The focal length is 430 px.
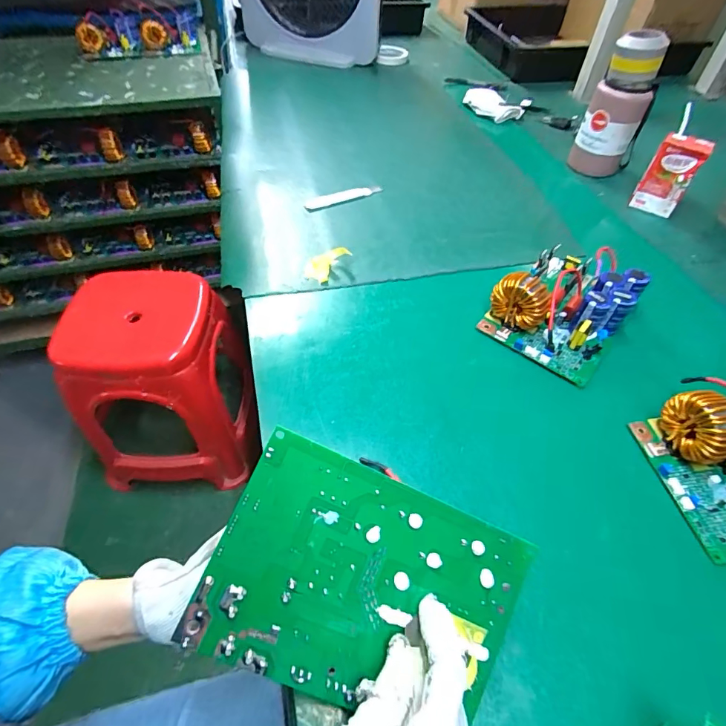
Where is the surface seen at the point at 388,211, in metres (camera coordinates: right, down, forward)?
(0.040, -0.238, 0.675)

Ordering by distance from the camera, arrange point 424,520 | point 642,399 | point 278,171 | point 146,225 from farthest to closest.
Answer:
point 146,225 → point 278,171 → point 642,399 → point 424,520

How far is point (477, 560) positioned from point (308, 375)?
25.5cm

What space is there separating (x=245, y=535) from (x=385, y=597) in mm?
99

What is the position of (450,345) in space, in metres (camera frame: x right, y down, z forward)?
(0.105, -0.021, 0.513)

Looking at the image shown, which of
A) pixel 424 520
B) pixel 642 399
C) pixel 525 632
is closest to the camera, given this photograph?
pixel 424 520

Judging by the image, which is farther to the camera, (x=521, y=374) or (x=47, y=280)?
(x=47, y=280)

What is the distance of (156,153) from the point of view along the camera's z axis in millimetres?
1068

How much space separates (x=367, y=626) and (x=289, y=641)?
4.9 centimetres

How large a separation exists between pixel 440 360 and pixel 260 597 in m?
0.32

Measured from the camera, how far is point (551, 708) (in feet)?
0.99

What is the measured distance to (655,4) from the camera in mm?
1098

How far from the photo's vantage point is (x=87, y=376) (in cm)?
82.5

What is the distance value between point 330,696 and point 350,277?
444 millimetres

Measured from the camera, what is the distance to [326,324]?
51.9 cm

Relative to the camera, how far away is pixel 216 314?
1025 mm

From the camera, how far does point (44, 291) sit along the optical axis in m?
1.24

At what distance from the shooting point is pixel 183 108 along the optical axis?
40.05 inches

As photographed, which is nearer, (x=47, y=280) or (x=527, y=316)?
(x=527, y=316)

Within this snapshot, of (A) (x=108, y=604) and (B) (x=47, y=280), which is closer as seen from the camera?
(A) (x=108, y=604)

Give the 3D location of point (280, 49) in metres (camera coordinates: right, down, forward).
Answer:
(-0.239, -0.913, 1.252)

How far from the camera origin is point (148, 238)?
3.986ft

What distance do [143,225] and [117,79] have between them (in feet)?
1.22
